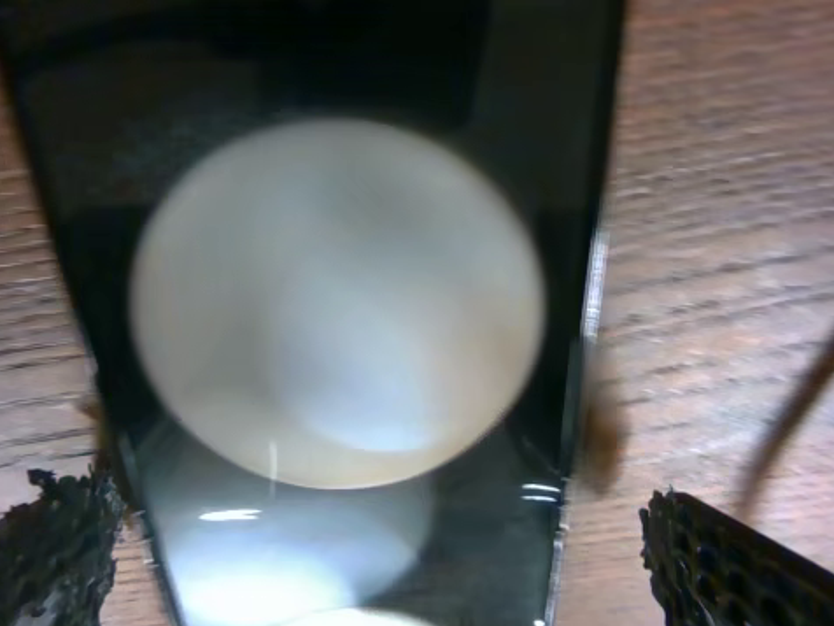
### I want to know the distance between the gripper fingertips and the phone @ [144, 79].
Roughly 0.074 metres.

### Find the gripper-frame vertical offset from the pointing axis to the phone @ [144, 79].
Up 0.068 metres.

